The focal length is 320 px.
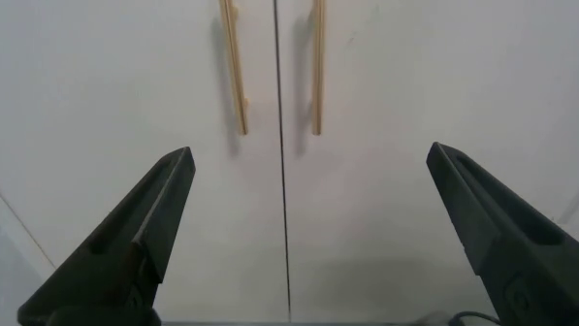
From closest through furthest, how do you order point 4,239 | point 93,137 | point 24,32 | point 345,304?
1. point 24,32
2. point 93,137
3. point 4,239
4. point 345,304

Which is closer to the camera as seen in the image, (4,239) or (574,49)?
(574,49)

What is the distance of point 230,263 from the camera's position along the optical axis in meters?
0.504

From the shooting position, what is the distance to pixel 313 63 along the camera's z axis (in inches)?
11.80

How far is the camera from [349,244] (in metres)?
0.479

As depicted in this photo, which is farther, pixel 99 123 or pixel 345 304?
pixel 345 304

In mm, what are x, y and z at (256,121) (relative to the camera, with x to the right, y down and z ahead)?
(-36, -45, 345)

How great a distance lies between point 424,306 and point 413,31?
0.520 meters

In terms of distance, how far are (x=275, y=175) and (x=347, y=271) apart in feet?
0.784

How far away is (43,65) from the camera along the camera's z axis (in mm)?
303

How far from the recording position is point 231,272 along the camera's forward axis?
52.0 cm

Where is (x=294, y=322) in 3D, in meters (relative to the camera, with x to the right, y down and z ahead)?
(0.010, 0.327, 0.636)

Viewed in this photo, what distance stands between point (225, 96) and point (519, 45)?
0.944 feet

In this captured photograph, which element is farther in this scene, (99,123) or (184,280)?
(184,280)

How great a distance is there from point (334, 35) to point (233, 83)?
0.105 m

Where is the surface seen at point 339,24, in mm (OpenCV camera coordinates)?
(45, -124, 285)

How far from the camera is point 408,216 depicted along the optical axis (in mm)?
440

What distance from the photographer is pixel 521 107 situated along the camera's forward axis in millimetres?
337

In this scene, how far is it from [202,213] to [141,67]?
20.8cm

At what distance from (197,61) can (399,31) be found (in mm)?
190

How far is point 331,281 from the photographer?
543 mm

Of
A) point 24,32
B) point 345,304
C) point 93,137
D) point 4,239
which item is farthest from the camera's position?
point 345,304

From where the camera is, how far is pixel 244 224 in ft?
1.466
